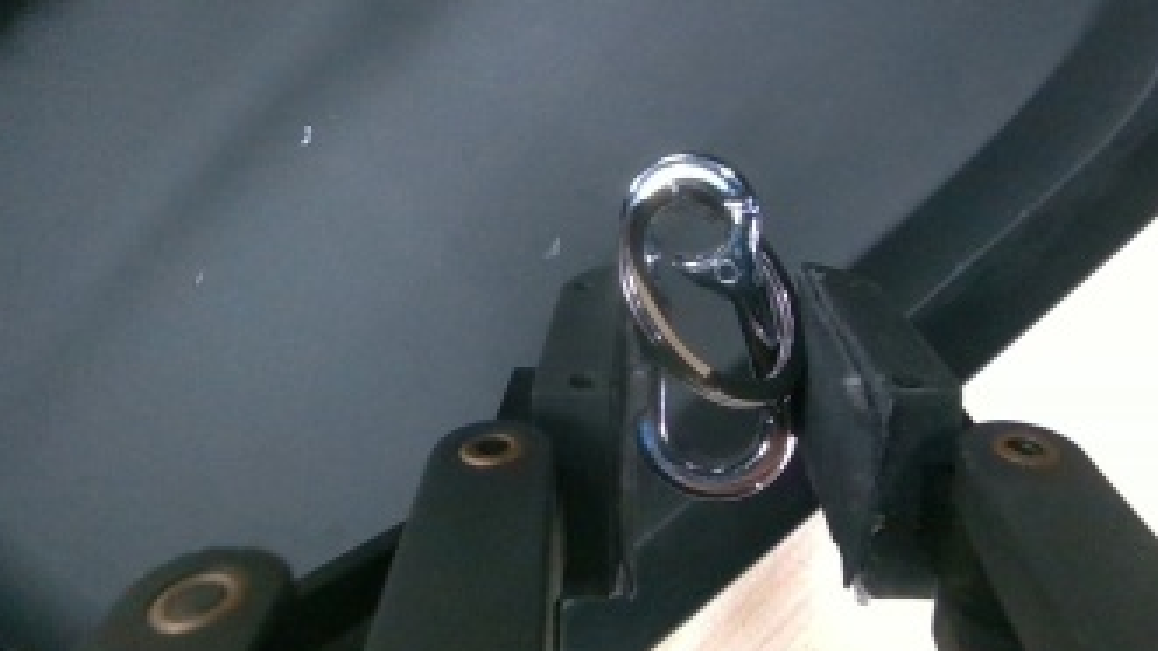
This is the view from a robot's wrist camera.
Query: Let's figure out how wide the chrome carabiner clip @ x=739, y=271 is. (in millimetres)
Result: ~20 mm
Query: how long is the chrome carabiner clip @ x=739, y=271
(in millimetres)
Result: ~42 mm
